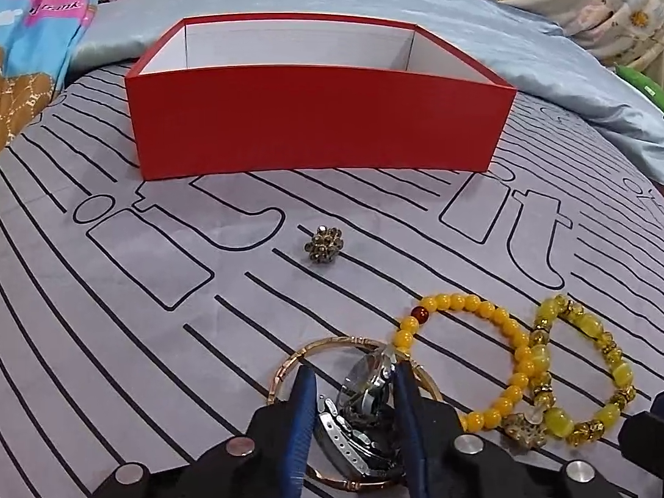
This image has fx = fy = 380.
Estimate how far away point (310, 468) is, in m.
0.110
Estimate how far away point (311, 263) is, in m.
0.168
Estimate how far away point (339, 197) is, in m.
0.200
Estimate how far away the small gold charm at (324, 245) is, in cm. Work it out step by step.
Actual span ≈ 1.9 cm
Edge pixels: (310, 260), (340, 230)
Span in pixels = √((340 - 310)² + (260 - 230)²) = 42 px
Distance from the camera = focal length · actual span / span in pixels = 380 · 1.9 / 42 = 17.2 cm
